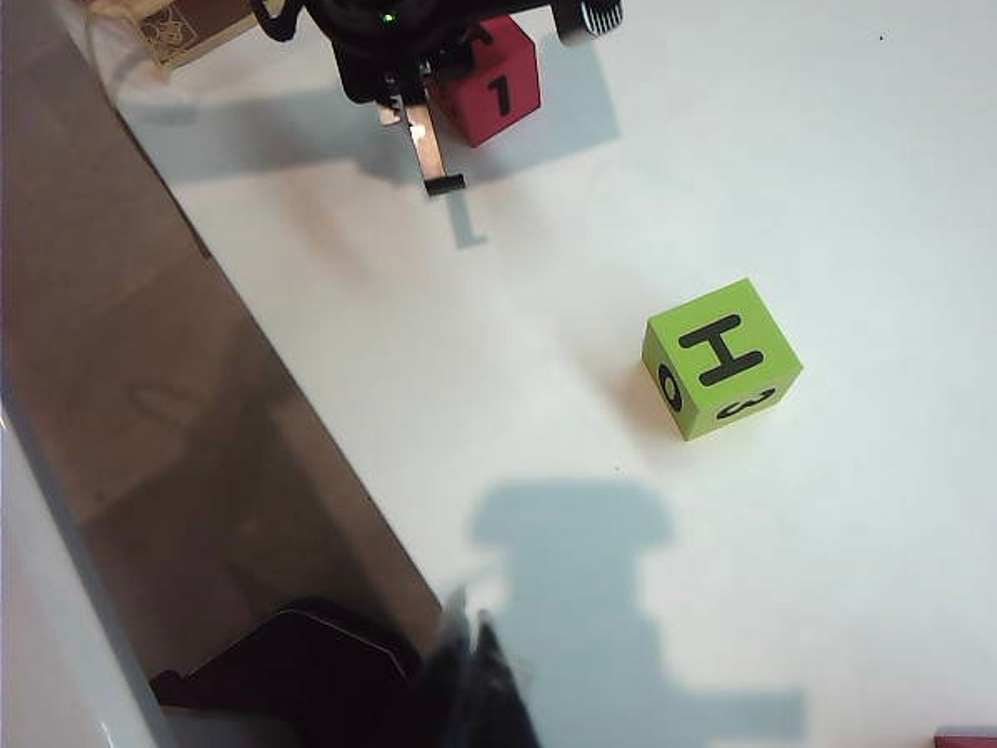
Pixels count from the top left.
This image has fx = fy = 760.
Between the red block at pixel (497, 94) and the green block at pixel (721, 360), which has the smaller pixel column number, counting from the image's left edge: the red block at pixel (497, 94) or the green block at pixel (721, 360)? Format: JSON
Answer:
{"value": "the red block"}
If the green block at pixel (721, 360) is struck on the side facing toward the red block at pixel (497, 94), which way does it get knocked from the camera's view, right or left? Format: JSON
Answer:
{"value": "right"}
